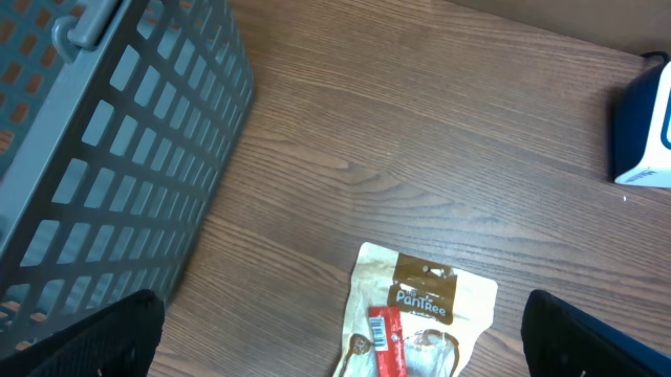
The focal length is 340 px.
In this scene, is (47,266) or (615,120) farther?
(615,120)

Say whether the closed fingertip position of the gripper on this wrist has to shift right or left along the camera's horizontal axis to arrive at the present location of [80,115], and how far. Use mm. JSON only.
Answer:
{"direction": "left", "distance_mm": 125}

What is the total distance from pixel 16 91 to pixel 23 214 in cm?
33.1

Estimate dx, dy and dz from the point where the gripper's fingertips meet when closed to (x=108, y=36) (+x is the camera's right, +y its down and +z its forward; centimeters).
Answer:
(-10.9, -10.8, 6.7)

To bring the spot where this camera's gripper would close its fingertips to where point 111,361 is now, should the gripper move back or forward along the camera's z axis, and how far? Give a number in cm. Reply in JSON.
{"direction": "back", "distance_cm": 1.9}

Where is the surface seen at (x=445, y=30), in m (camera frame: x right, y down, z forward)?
(0.141, -0.208, 0.444)

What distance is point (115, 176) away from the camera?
0.719ft

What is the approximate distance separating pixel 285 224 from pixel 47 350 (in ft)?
1.148

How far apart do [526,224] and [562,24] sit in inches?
10.05

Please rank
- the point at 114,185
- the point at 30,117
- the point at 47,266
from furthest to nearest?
the point at 30,117 > the point at 114,185 > the point at 47,266

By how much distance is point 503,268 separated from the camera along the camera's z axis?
384 millimetres

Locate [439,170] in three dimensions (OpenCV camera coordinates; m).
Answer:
(0.124, -0.023, 0.410)

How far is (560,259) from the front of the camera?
0.381m

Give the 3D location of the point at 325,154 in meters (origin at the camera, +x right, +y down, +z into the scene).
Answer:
(-0.014, -0.044, 0.424)

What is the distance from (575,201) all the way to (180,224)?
0.434 metres

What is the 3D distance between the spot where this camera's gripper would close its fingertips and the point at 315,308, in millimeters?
314

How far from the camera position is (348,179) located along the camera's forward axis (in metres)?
0.416

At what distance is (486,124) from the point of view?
1.366ft

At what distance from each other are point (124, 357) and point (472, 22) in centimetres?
50.1

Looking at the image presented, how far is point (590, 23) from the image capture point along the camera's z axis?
403mm

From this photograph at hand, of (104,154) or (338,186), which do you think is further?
(338,186)

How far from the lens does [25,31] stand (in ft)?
1.198

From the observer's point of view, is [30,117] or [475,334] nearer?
[475,334]

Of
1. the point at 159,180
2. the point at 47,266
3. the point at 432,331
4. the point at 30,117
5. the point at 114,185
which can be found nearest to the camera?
the point at 47,266

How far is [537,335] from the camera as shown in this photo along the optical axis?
0.084m

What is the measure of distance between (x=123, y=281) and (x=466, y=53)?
0.449 metres

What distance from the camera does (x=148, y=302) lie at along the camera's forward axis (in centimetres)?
8.7
